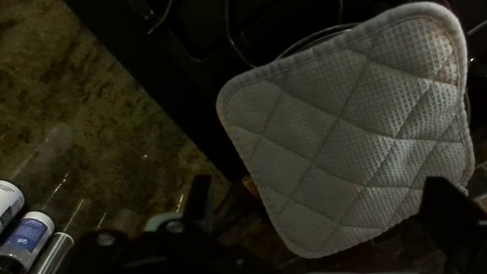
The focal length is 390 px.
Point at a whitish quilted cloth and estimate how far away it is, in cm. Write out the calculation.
Position in the image: (343, 117)
Edge pixels: (253, 179), (464, 87)
Span in pixels = √((464 - 253)² + (179 - 87)²) = 230 px
Real span ≈ 19.1 cm
Distance from the camera = focal length × real span / span in pixels = 390 × 19.1 / 230 = 32.4 cm
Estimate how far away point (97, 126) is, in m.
0.472
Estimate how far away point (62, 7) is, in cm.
40.3
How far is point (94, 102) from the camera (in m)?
0.456
